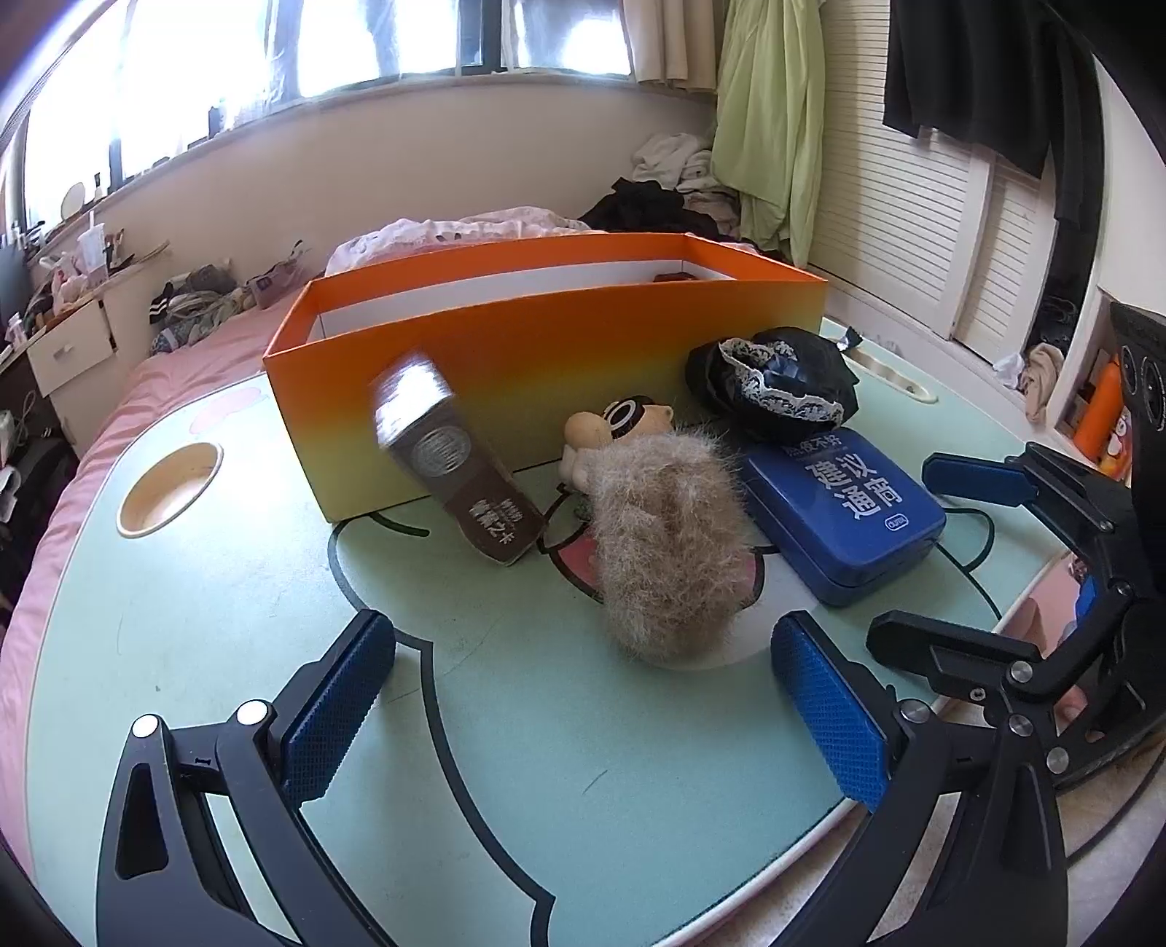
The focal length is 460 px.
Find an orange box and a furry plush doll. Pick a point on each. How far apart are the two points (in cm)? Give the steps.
Orange box: at (510, 358), depth ≈ 12.0 cm
Furry plush doll: at (667, 540), depth ≈ 8.5 cm
Difference across the image ≈ 5.8 cm
Depth difference = 12.0 - 8.5 = 3.5 cm
Straight-line distance = sqrt(difference across the image^2 + depth difference^2) = sqrt(5.8^2 + 3.5^2) = 6.8 cm
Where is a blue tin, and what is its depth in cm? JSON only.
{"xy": [844, 503], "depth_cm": 10.6}
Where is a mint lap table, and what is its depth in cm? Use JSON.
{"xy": [220, 596], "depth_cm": 10.8}
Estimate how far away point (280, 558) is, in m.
0.120
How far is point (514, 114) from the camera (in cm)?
77.1
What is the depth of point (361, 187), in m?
0.774
